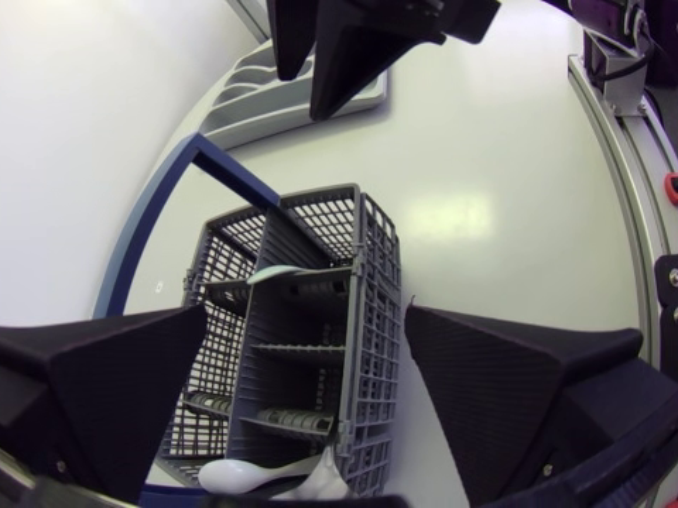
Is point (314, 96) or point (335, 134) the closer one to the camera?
point (314, 96)

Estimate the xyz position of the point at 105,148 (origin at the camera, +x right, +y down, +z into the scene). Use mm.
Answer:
(-548, -243, 578)

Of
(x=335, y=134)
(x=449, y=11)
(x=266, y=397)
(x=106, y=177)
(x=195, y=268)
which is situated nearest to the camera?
(x=449, y=11)

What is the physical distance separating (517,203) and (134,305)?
578 mm

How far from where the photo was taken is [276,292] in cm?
23.2

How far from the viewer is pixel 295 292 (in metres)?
0.23

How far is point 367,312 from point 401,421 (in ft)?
0.40

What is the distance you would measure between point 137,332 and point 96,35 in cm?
90.3

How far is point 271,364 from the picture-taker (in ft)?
0.71

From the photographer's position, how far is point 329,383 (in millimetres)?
272

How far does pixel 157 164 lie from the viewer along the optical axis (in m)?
0.69

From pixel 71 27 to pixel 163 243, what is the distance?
0.63 m

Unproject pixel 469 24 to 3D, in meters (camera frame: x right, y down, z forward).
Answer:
(0.046, -0.073, 0.079)

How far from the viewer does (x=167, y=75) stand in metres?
0.72

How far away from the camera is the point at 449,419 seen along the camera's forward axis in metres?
0.07

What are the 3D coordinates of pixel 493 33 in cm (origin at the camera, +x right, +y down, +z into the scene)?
(26.8, -35.2, 39.0)

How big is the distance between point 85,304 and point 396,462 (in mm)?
689

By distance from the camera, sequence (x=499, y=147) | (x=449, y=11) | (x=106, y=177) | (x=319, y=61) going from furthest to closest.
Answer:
1. (x=106, y=177)
2. (x=499, y=147)
3. (x=319, y=61)
4. (x=449, y=11)

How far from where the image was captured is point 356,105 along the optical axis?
40.1 centimetres

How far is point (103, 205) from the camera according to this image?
588mm

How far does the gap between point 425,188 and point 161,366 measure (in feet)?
1.02

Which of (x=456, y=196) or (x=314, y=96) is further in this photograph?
(x=456, y=196)

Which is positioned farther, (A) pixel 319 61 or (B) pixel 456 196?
(B) pixel 456 196
